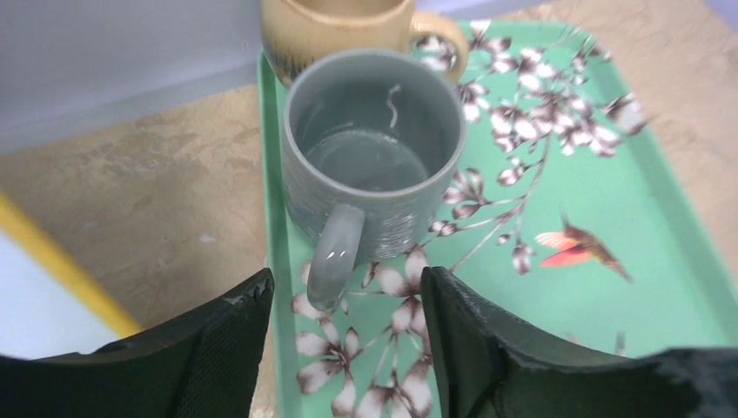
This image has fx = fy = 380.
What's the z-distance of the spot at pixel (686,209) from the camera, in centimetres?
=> The depth is 27.9 cm.
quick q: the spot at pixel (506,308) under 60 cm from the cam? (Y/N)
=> Y
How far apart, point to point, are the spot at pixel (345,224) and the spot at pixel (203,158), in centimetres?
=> Best guess: 14.6 cm.
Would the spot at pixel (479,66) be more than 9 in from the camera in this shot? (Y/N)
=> Y
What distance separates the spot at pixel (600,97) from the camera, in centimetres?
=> Looks like 33.3 cm.
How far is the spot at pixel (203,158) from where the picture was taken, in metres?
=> It's about 0.258 m away.
